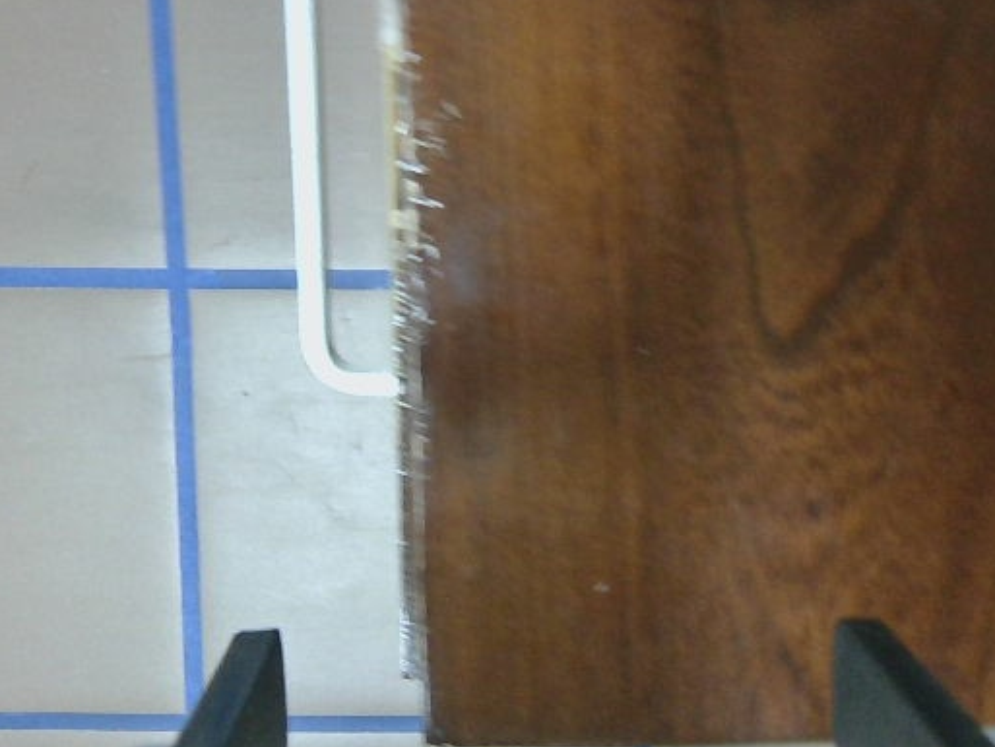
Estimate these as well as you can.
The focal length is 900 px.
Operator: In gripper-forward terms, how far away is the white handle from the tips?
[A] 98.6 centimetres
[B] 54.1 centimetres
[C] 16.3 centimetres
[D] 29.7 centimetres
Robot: D
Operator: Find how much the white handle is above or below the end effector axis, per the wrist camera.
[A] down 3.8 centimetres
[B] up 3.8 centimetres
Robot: B
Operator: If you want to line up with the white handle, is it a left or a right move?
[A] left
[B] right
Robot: A
